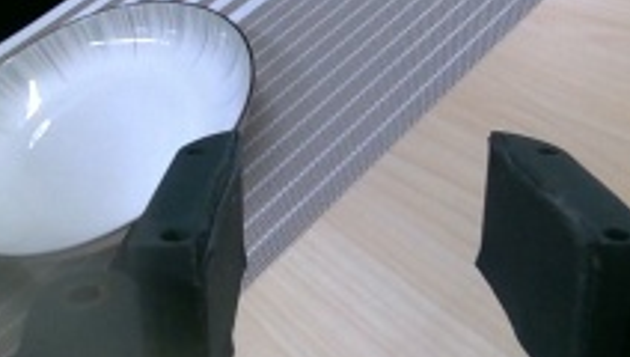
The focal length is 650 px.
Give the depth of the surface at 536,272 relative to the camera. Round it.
8 centimetres
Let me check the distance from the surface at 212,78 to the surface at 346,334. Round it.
17 centimetres
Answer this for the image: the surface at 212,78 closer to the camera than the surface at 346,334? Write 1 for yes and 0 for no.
0
